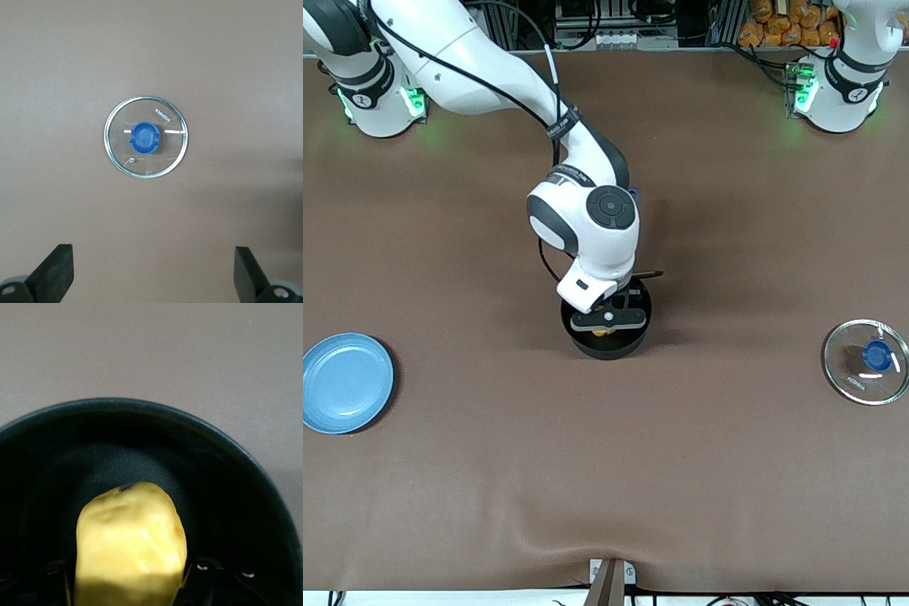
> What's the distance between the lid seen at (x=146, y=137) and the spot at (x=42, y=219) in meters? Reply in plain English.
The distance of the lid seen at (x=146, y=137) from the spot at (x=42, y=219) is about 0.297 metres.
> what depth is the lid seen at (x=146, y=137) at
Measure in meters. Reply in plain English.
Judging by eye, the lid seen at (x=146, y=137) is 0.520 metres from the camera.
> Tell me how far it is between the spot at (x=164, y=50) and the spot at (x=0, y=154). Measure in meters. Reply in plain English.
The vector from the spot at (x=164, y=50) to the spot at (x=0, y=154) has a length of 0.404 metres.
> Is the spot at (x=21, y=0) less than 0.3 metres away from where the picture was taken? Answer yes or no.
no
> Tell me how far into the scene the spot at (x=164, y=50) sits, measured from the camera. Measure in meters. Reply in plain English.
The spot at (x=164, y=50) has a depth from the camera of 0.560 metres.
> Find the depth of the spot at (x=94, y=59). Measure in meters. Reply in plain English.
Looking through the camera, the spot at (x=94, y=59) is about 0.569 metres away.
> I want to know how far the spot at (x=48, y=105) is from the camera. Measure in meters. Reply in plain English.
The camera depth at the spot at (x=48, y=105) is 0.582 metres.
